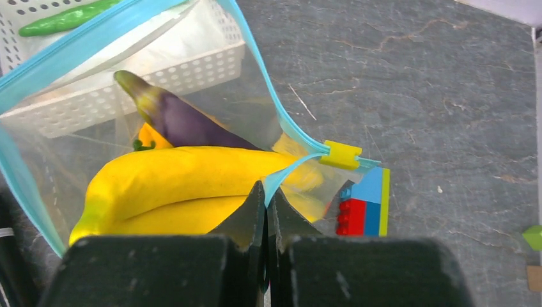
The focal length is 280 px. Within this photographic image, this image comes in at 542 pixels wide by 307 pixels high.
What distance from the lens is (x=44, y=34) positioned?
15.31 inches

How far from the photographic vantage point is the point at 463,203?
383 millimetres

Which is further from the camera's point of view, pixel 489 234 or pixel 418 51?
pixel 418 51

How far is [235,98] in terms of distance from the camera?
1.310ft

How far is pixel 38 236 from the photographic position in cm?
31.6

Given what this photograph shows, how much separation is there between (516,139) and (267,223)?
0.512 metres

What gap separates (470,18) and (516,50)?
0.096m

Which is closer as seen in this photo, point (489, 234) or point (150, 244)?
point (150, 244)

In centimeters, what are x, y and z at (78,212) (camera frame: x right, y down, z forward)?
(-23.0, 6.9, 32.9)

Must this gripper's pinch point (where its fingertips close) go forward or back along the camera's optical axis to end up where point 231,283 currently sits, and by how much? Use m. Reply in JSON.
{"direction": "back", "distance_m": 0.111}

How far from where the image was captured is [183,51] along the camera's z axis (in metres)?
0.412

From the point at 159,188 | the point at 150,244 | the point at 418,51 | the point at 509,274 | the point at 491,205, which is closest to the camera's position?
the point at 150,244

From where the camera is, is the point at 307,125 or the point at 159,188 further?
the point at 307,125

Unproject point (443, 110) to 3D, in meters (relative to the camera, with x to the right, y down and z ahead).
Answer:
(0.272, -0.069, 0.429)

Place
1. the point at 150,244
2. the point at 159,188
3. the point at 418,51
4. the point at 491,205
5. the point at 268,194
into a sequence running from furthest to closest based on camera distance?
the point at 418,51 → the point at 491,205 → the point at 159,188 → the point at 268,194 → the point at 150,244

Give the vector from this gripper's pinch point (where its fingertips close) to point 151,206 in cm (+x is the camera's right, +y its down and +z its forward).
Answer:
(-6.6, 1.3, 1.0)

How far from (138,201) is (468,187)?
0.431 metres

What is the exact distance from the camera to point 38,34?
1.267 feet

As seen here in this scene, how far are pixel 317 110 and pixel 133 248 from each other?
1.280 ft

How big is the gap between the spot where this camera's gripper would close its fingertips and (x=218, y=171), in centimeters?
4.5

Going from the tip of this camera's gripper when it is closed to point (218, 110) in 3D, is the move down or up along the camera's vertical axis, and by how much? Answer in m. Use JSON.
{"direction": "up", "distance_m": 0.078}

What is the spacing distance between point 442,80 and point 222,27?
0.365 metres

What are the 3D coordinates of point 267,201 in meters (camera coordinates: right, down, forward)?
(-0.001, 0.019, 0.112)

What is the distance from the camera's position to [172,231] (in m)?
0.162

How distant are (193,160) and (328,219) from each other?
233 millimetres

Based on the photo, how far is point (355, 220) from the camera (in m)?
0.328

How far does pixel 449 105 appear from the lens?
0.433 m
